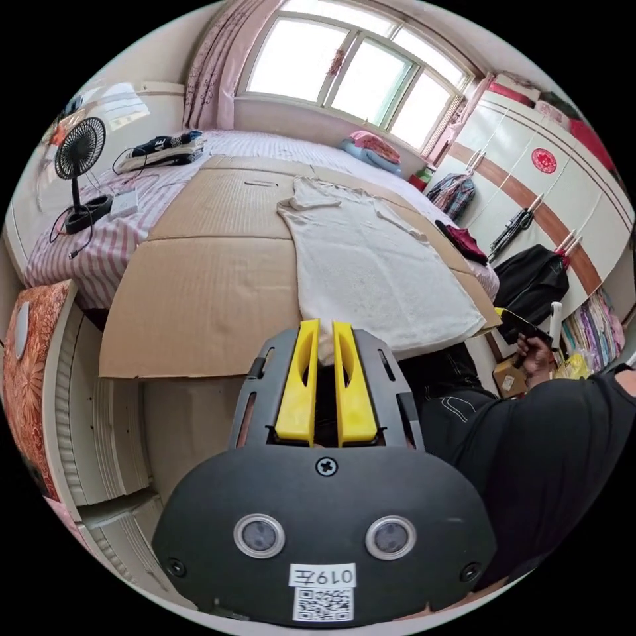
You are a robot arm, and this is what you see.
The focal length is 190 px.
The spot at pixel (481, 272) is at a depth of 1234 millimeters.
The distance separating the spot at pixel (318, 284) and the spot at pixel (411, 218) is roughly 1171 millimeters.
How much farther the spot at pixel (411, 218) is than the spot at pixel (313, 288) from the camera: 697 millimeters.
In the real scene, the spot at pixel (241, 203) and the spot at pixel (289, 253) are separated by 339 millimeters, point to point.
The distance between the lens and the spot at pixel (431, 209) is 1834 millimeters.
The range from the camera to the spot at pixel (318, 284) is 454 millimeters.
In this image, the depth of the spot at pixel (241, 203) is roughly 575 millimeters.
